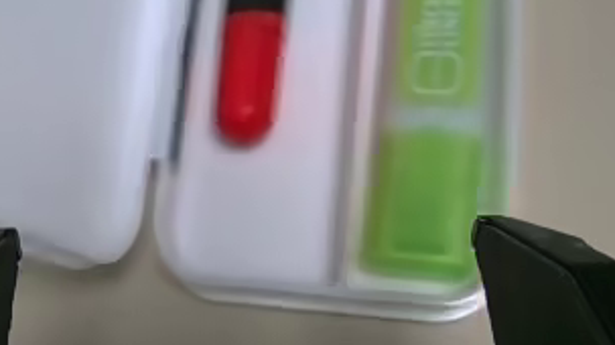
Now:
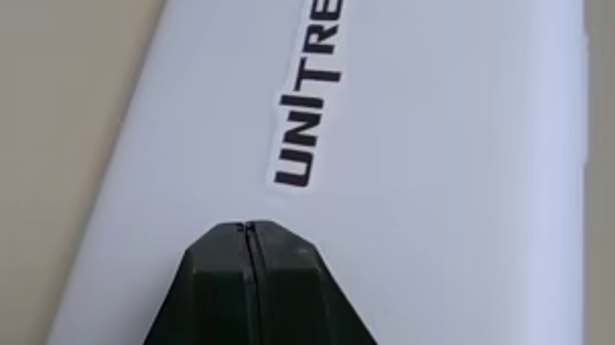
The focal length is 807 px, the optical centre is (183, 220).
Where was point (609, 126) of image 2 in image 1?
out of view
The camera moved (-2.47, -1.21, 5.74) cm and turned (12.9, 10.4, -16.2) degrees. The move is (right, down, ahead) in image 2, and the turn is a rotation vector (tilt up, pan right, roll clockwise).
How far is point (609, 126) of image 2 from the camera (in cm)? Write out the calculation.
In image 1: out of view, so can't triangulate
Estimated depth ≈ 20.4 cm
